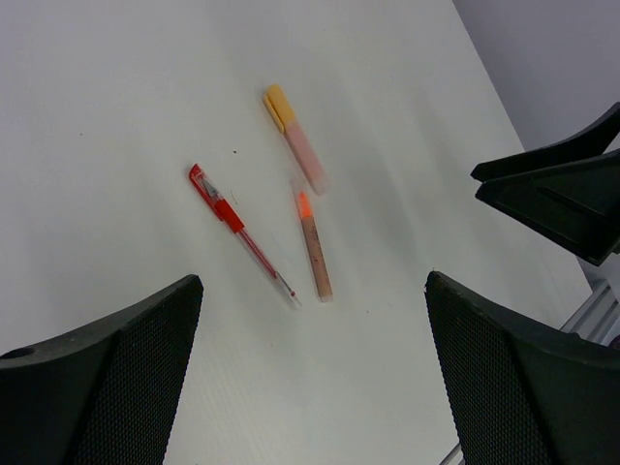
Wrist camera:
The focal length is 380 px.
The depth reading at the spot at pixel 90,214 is 10.4 inches.
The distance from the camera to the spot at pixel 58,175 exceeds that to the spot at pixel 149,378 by 6.2 inches.
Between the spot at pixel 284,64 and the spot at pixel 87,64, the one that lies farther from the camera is the spot at pixel 284,64.
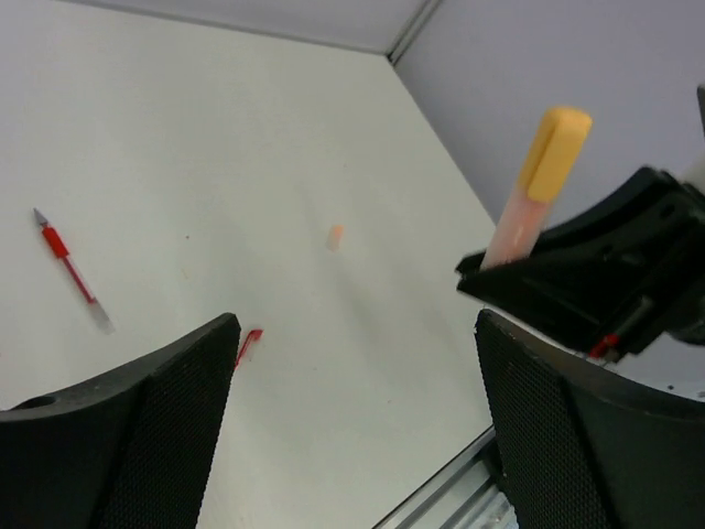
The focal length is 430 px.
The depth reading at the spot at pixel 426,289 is 24.3 inches.
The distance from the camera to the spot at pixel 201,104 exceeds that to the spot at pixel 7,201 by 7.1 inches.
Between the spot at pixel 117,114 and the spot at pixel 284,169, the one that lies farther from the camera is the spot at pixel 284,169.
